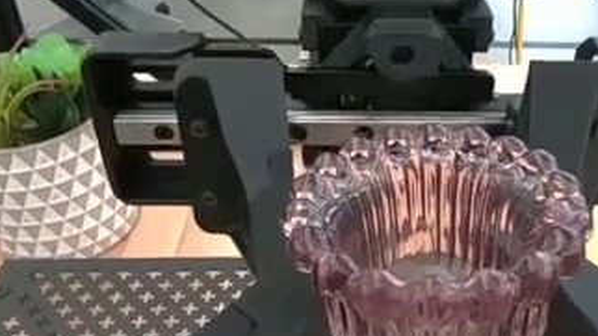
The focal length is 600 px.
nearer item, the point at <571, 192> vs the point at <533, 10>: the point at <571, 192>
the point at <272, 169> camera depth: 15.3 cm
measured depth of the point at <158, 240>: 56.5 cm
